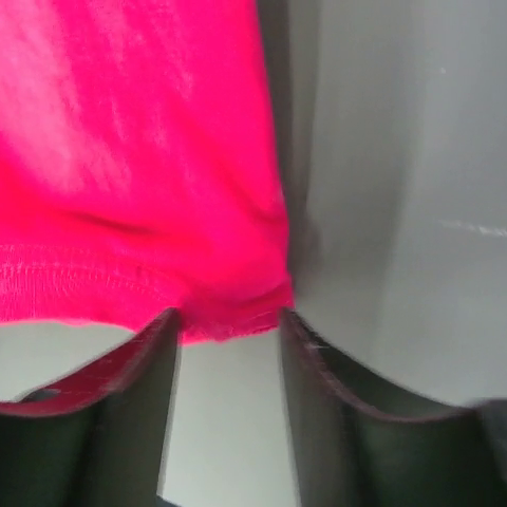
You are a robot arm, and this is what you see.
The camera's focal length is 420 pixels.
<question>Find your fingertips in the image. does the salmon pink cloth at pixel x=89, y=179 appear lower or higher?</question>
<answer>In the image, the salmon pink cloth at pixel x=89, y=179 appears higher than the fingertips.</answer>
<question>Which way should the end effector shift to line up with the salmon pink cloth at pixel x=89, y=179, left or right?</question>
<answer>Pretty sure it's left.</answer>
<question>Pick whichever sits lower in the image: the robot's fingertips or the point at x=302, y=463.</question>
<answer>The point at x=302, y=463 is lower in the image.</answer>
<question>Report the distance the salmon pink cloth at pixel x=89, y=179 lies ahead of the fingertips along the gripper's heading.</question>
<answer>3 cm in the pointing direction.</answer>
